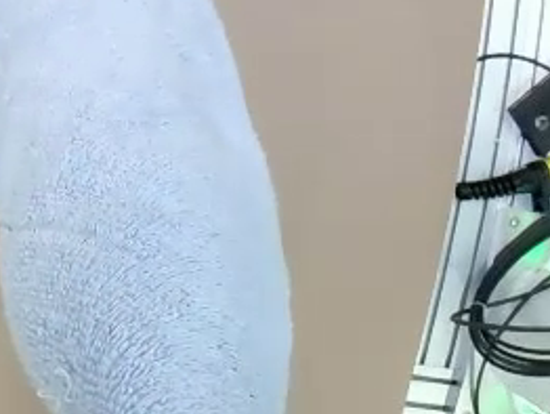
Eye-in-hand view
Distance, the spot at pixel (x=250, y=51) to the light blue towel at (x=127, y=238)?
43.5 cm.
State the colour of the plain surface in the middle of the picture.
The surface is a brownish beige.
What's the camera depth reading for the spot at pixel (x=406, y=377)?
62.0 cm.
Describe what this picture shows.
A pale blue, textured piece of fabric lies on a plain brownish surface, with a light-coloured metal frame and black cables along the right side.
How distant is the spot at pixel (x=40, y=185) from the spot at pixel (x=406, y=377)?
51.5 cm.
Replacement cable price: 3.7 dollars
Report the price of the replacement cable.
The replacement cable costs 3.7 dollars.
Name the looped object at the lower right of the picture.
It is a coiled cable.
